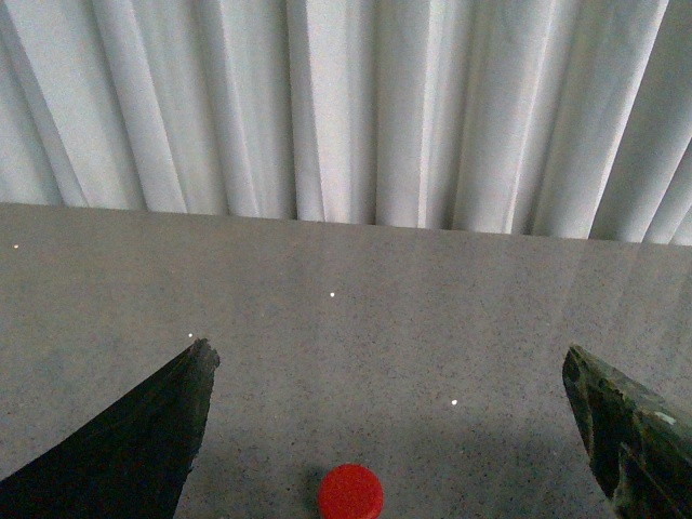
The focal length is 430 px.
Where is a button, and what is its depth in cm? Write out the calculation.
Location: (351, 491)
Opposite edges: (318, 490), (383, 490)
Span in the image = 383 − 318 = 65 px
Physical span ≈ 3.8 cm
Depth = focal length × physical span / span in the image = 430 × 3.8 / 65 = 25.1 cm
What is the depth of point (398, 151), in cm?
63.4
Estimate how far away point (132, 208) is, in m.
0.78
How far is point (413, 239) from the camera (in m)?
0.68
